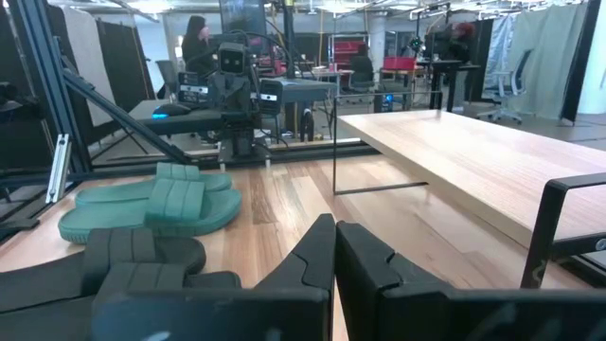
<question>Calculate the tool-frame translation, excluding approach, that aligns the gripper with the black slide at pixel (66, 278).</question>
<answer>Left: 10.4 in, down: 6.5 in</answer>
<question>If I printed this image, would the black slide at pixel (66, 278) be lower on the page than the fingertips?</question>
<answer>Yes</answer>
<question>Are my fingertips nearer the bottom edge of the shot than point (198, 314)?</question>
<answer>No</answer>
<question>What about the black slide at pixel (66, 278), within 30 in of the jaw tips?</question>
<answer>Yes</answer>
